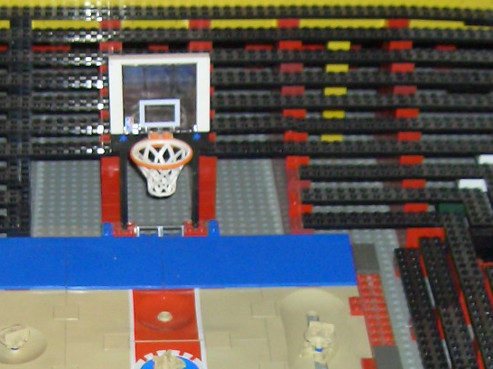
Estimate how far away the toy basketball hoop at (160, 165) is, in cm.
106.4
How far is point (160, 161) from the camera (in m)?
1.048
